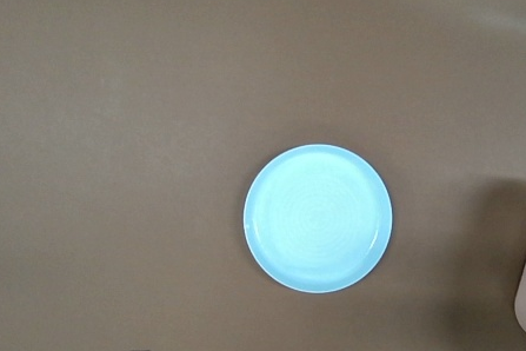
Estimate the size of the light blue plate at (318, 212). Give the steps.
Physical span ≈ 18.6 cm
Edges: (317, 145), (317, 292)
Span in pixels = 292 − 145 = 147 px
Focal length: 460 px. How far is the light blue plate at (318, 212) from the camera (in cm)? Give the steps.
Distance = focal length × physical span / span in pixels = 460 × 18.6 / 147 = 58.2 cm
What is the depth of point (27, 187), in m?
0.56
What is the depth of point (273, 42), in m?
0.58
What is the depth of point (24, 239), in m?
0.56
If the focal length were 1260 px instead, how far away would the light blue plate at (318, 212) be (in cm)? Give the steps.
Distance = focal length × physical span / span in pixels = 1260 × 18.6 / 147 = 159.4 cm
